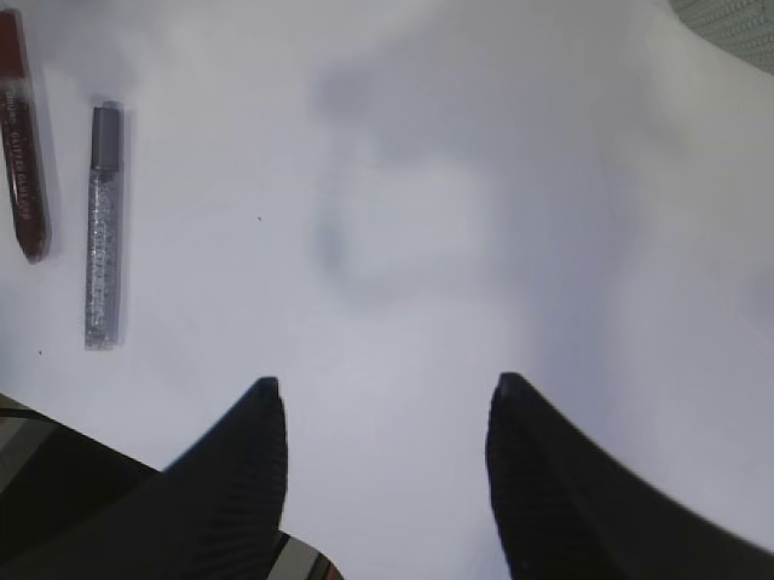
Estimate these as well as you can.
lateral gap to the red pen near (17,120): Left by 185 mm
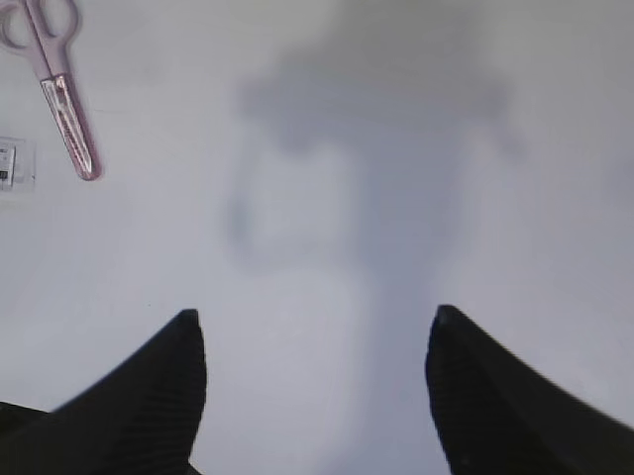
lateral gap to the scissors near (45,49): Left by 167 mm
